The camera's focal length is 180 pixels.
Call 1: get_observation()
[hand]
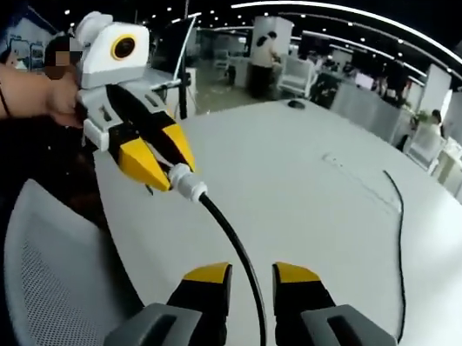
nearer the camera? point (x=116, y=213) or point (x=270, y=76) point (x=116, y=213)
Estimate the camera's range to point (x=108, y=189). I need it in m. 0.348 m
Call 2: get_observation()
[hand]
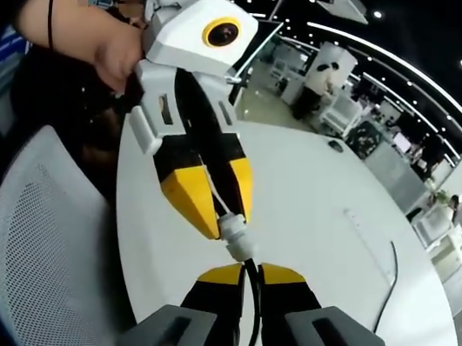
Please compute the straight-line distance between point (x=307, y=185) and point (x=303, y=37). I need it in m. 5.850 m
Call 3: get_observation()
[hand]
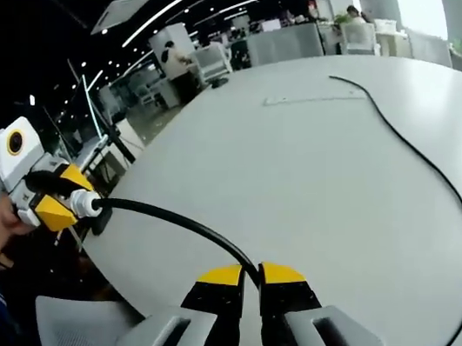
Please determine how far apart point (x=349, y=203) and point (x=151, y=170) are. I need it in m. 0.497 m
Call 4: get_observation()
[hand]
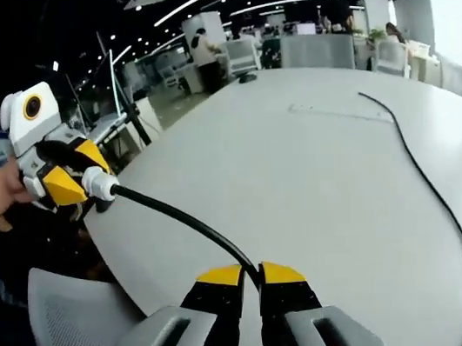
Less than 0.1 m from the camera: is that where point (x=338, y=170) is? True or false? false
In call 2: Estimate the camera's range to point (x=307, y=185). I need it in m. 0.508 m
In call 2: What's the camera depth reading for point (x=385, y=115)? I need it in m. 2.948 m
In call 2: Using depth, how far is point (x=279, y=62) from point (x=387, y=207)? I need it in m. 4.492 m
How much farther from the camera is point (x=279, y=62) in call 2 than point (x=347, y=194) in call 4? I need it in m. 3.713 m
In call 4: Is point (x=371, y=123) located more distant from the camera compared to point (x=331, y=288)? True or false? true
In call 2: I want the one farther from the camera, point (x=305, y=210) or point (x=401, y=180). point (x=401, y=180)
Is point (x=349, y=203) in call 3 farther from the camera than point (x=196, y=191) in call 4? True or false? false
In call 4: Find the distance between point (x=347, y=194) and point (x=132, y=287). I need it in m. 0.376 m
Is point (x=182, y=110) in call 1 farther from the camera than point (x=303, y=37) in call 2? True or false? false
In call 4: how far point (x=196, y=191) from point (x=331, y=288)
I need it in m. 0.286 m
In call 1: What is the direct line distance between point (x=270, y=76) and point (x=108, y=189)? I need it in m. 3.551 m
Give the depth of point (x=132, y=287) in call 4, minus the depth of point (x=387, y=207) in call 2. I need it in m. -0.403 m
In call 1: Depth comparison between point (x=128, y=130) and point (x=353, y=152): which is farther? point (x=353, y=152)
